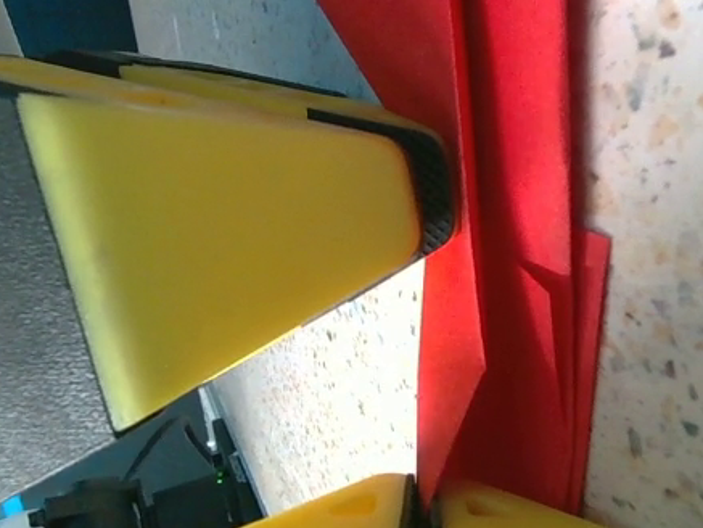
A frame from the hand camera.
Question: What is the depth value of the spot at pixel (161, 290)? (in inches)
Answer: 2.6in

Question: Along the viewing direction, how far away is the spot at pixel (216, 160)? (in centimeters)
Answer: 6.7cm

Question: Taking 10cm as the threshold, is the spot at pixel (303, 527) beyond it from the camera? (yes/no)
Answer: no

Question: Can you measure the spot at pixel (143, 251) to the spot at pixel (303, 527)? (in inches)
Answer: 1.4in

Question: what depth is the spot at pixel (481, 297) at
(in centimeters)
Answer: 8.1cm

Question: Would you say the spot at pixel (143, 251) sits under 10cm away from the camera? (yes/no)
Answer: yes

